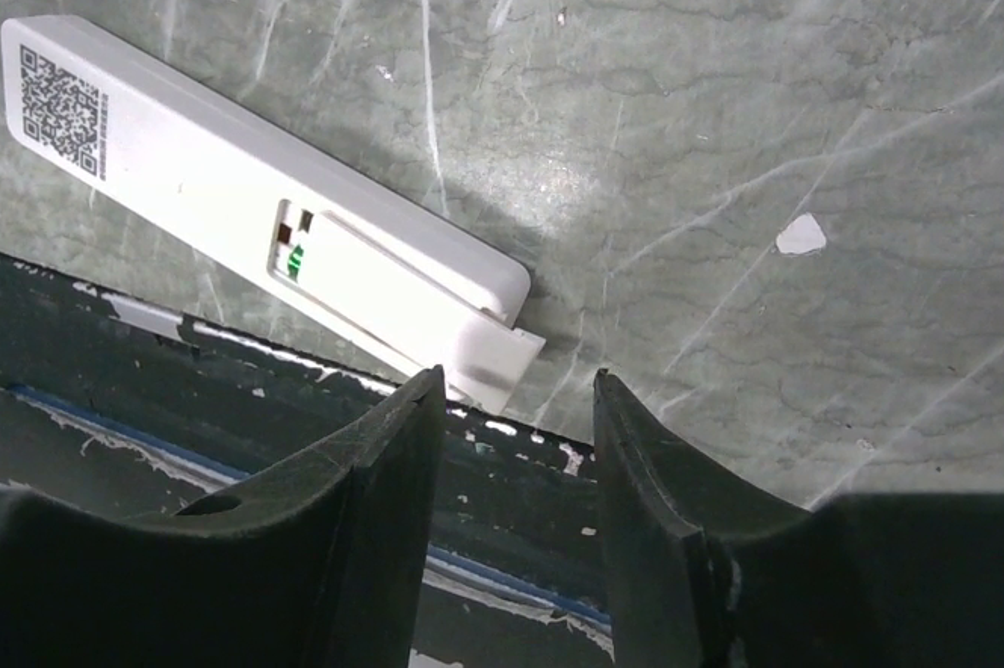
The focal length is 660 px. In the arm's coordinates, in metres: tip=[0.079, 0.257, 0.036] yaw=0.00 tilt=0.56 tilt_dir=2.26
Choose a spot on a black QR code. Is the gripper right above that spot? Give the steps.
Black QR code: pixel (65, 102)
Going straight down, the gripper lands at: (526, 373)
Gap right in the picture ≈ -0.125 m
Gap up in the picture ≈ 0.057 m
Picture right, in the arm's axes = (cos(yaw), sin(yaw)) = (cos(0.00), sin(0.00)) = (1.000, 0.000)
Picture up, in the arm's axes = (-sin(yaw), cos(yaw)) = (0.000, 1.000)
Move = gap right × picture right + gap up × picture up = -0.125 × (1.000, 0.000) + 0.057 × (0.000, 1.000) = (-0.125, 0.057) m
New position = tip + move = (0.079, 0.257) + (-0.125, 0.057) = (-0.046, 0.314) m
Distance to move = √((-0.125)² + 0.057²) = 0.137 m
Lined up (within 0.02 m)? 0.137 ≥ 0.02, so no
